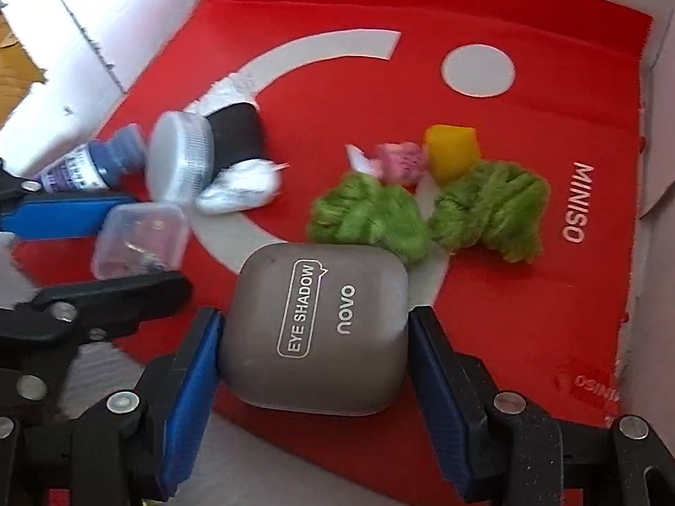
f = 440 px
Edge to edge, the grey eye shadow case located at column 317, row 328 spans 4.7 centimetres.
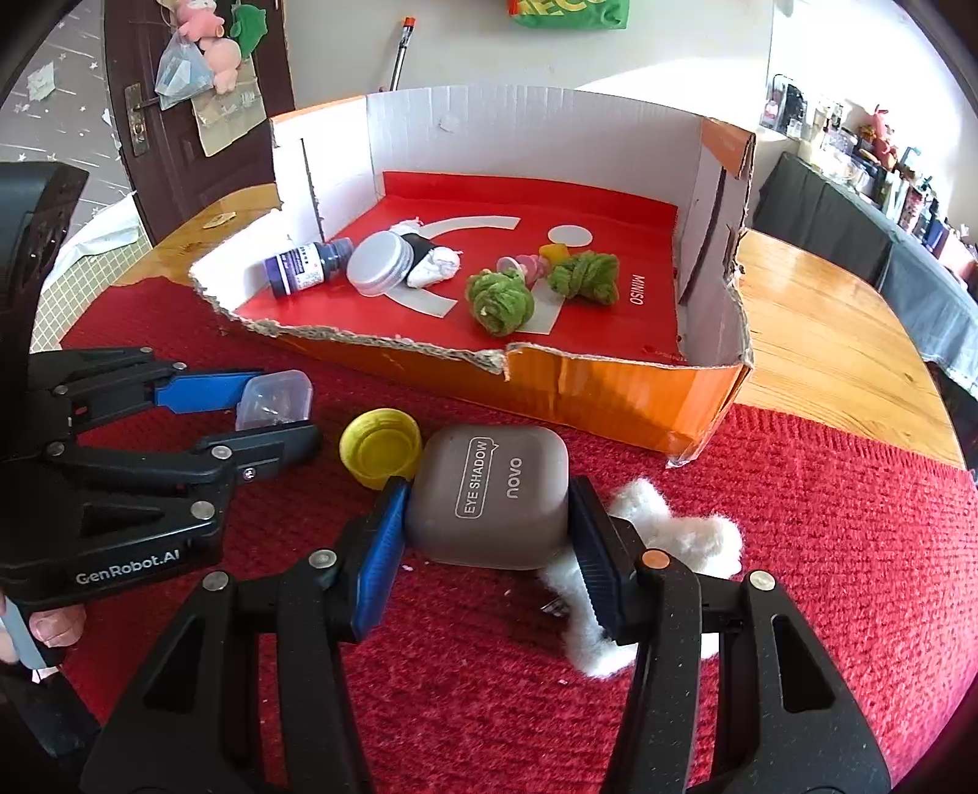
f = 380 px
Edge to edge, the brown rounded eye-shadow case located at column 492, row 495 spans 4.7 centimetres.
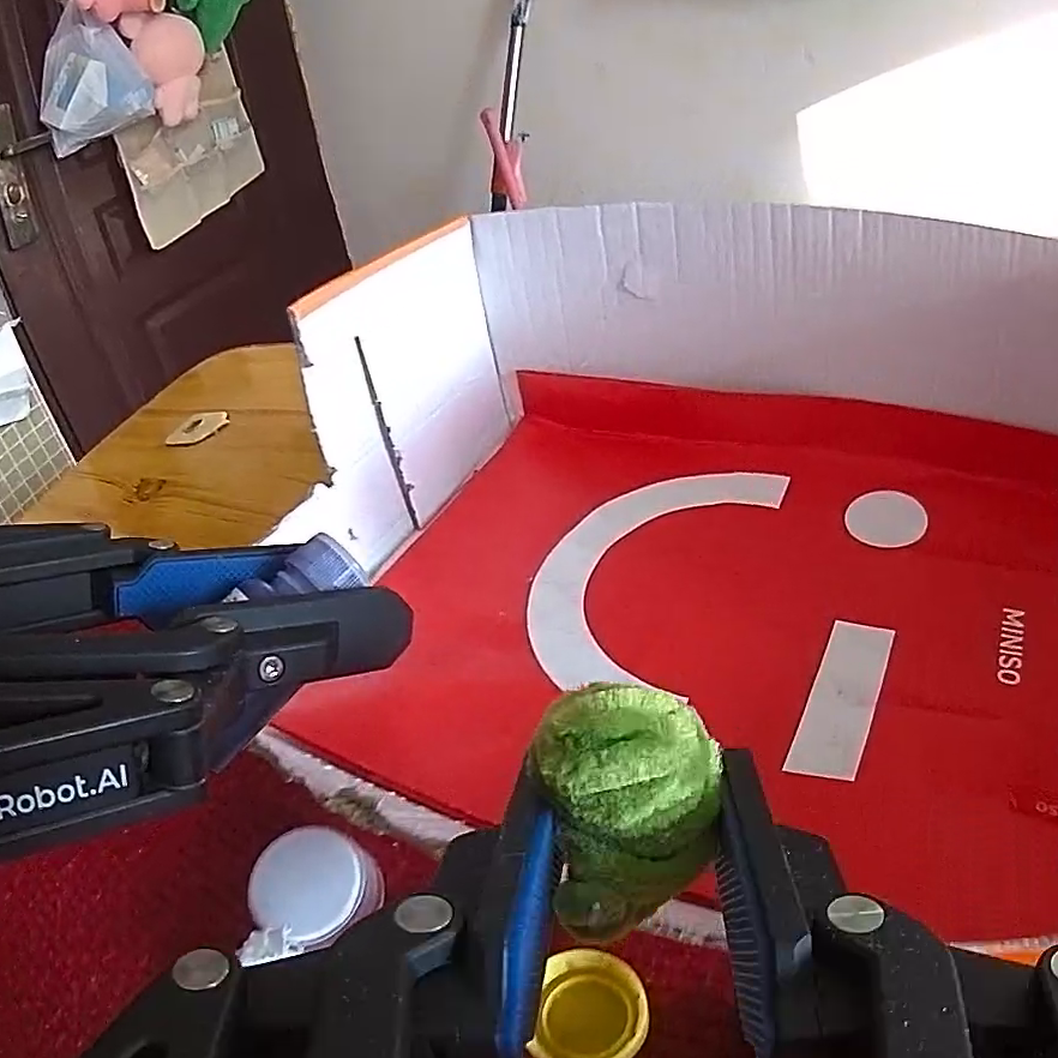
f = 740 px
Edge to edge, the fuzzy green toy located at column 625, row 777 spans 2.3 centimetres.
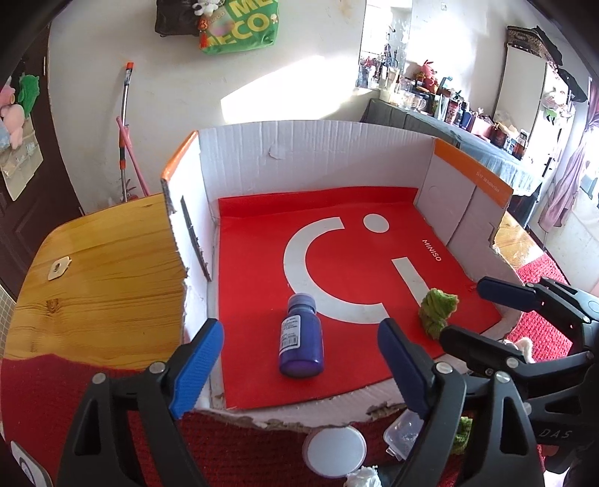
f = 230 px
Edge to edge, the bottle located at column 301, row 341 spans 2.7 centimetres.
